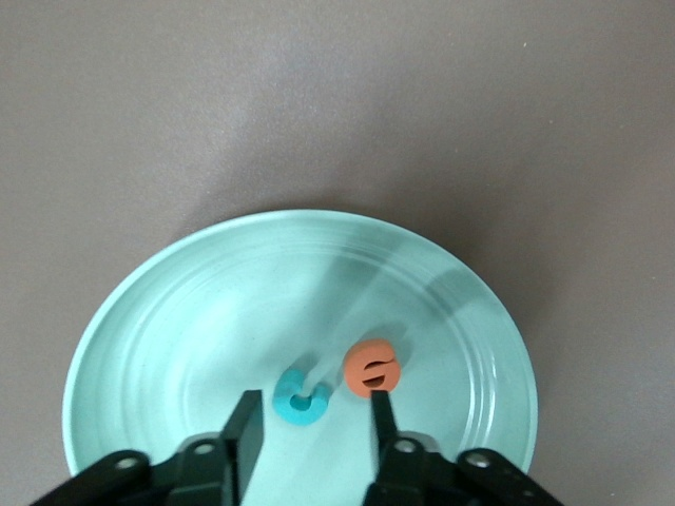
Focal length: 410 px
- Verify: TCP axis passes within 4 centimeters of the plate at (211,316). Reply YES or NO.
- NO
- Along the viewing direction, how far away is the plate at (211,316) (cm)? Use a full sentence.
- In camera coordinates, the plate at (211,316) has a depth of 17.4 centimeters.
